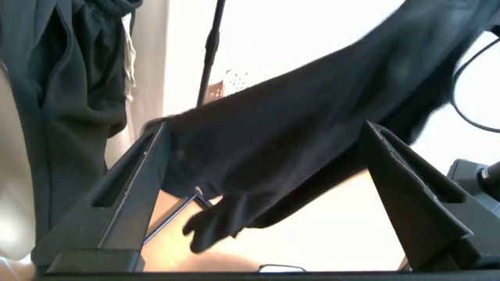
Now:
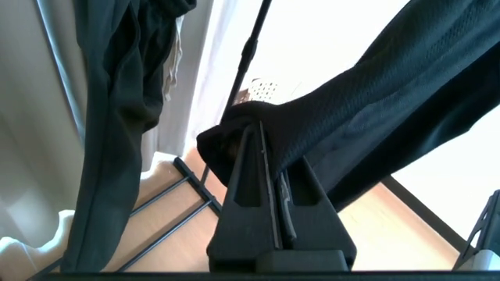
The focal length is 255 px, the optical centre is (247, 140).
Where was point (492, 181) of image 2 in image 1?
[462, 150]
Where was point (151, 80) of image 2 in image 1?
[108, 82]
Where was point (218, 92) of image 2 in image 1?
[192, 86]
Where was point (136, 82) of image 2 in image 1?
[76, 88]
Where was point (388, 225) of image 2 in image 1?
[371, 201]
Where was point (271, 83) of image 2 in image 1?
[246, 73]
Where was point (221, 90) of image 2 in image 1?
[195, 83]
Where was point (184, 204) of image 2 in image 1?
[169, 200]
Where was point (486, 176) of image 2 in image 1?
[456, 145]
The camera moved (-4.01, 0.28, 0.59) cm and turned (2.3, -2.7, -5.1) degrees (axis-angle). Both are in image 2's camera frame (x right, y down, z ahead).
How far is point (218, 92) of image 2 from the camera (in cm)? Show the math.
Same point in image 1: (192, 86)
Lens distortion: small
Corrected for the turn = (192, 86) rotated by (-2.3, 2.7, 5.1) degrees = (209, 93)
Parallax in x = 209 - 218 = -9 px, too small to triangulate
Depth by eye ≈ 115.8 cm
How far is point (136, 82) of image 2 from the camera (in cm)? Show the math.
Same point in image 1: (76, 88)
Lens distortion: small
Corrected for the turn = (76, 88) rotated by (-2.3, 2.7, 5.1) degrees = (99, 86)
Parallax in x = 99 - 136 = -37 px
Pixels from centre = 99 - 247 = -148 px
Depth = (focal length × move right - pixels from centre × move ahead) / parallax = (255 × (-4.01) - (-148) × 0.59) / (-37) = (-1022.55 - (-87.32)) / (-37) = -935.23 / (-37) = 25.3 cm
